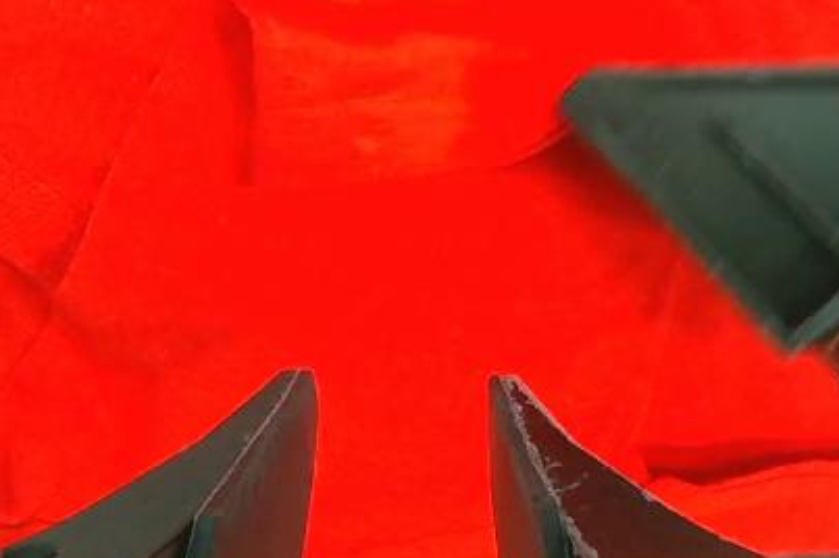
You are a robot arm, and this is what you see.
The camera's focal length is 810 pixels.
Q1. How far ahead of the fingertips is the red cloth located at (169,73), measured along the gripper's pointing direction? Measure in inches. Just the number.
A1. 3

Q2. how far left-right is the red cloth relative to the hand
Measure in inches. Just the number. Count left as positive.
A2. 2

